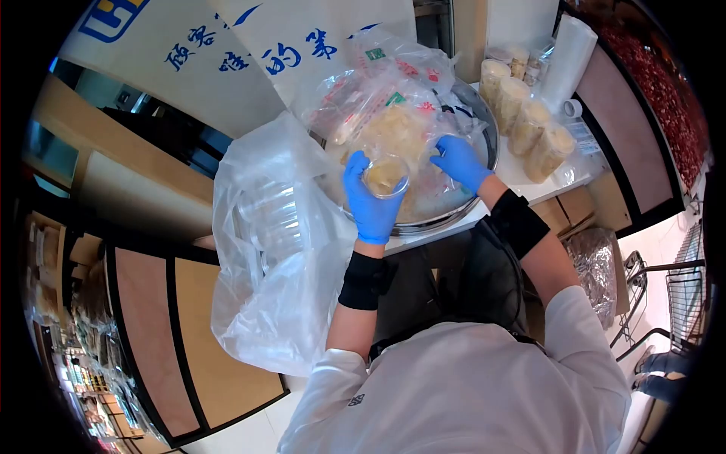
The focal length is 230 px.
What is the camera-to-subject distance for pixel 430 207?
1.644 ft

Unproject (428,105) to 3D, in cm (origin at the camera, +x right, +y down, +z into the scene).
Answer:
(16.4, -31.9, 54.8)

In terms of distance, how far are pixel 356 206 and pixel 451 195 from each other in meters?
0.245

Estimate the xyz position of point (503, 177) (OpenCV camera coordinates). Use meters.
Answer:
(0.322, -0.113, 0.474)

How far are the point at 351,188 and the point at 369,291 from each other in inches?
6.81

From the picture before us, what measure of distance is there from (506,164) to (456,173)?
0.653 feet

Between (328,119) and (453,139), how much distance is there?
32.2cm

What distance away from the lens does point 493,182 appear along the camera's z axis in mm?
345

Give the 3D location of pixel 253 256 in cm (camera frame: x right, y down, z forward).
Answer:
(-26.4, 7.3, 48.9)

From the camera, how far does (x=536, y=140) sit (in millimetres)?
387

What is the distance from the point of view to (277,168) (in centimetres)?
39.4

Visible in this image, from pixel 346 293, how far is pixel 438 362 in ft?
0.646

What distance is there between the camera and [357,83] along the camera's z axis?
1.788ft

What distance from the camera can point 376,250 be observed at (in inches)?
15.37

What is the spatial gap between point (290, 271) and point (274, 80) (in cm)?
65.1

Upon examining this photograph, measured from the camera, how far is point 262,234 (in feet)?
1.707

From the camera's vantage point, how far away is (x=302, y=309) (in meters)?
0.357

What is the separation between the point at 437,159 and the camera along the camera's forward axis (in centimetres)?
44.0
